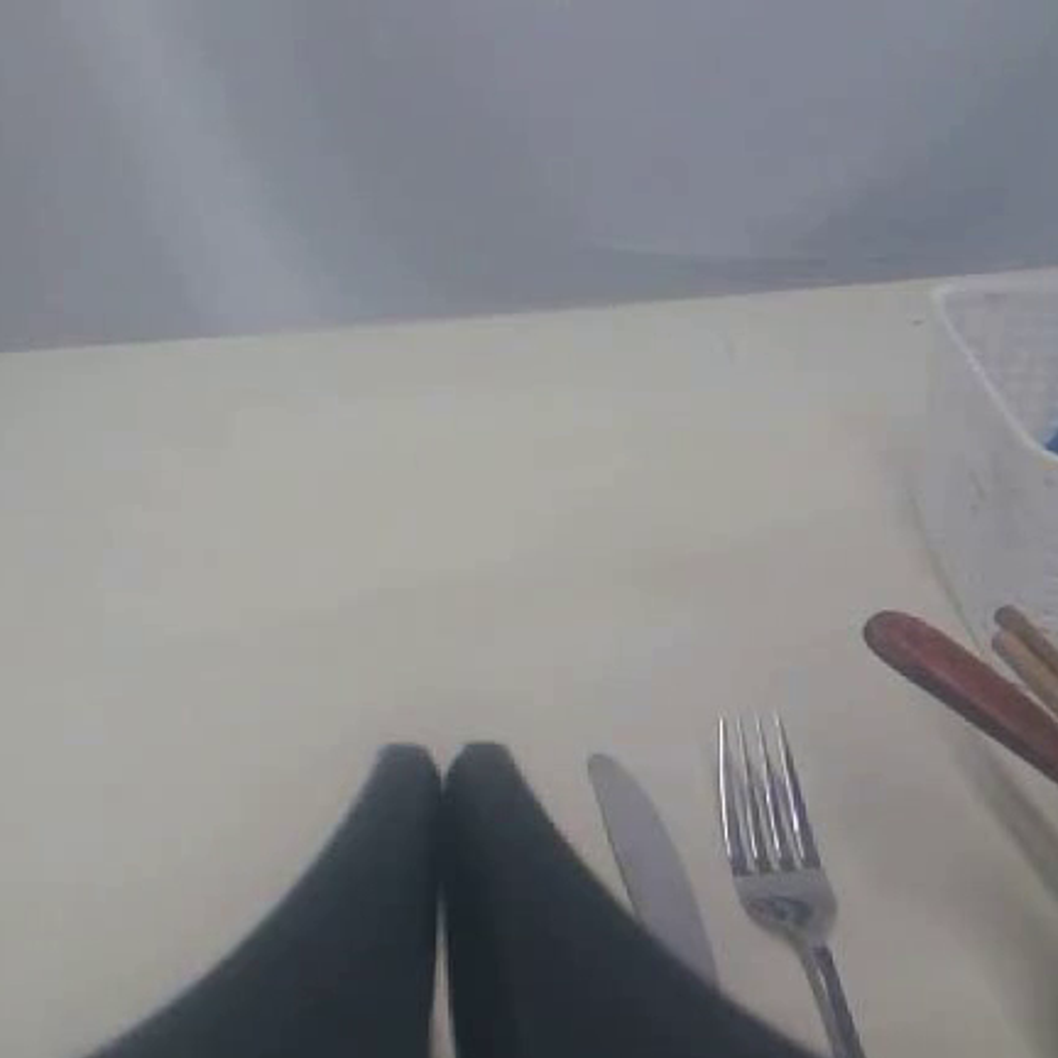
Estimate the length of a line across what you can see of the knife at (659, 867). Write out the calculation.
Actual span ≈ 1.7 cm
Edges: (624, 880), (680, 861)
Span in the image = √((680 - 624)² + (880 - 861)²) = 59 px
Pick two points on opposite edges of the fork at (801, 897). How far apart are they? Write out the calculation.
Actual span ≈ 2.5 cm
Edges: (751, 913), (831, 889)
Span in the image = √((831 - 751)² + (913 - 889)²) = 84 px
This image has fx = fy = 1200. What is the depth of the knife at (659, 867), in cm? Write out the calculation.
Distance = focal length × actual span / span in the image = 1200 × 1.7 / 59 = 34.6 cm
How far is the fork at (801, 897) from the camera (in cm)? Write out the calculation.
Distance = focal length × actual span / span in the image = 1200 × 2.5 / 84 = 35.7 cm
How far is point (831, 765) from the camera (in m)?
0.382
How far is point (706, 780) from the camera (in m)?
0.379
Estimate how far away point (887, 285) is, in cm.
72.1
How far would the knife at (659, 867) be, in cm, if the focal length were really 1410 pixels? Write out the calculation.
Distance = focal length × actual span / span in the image = 1410 × 1.7 / 59 = 40.6 cm
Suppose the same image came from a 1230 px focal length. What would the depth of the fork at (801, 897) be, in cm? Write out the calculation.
Distance = focal length × actual span / span in the image = 1230 × 2.5 / 84 = 36.6 cm
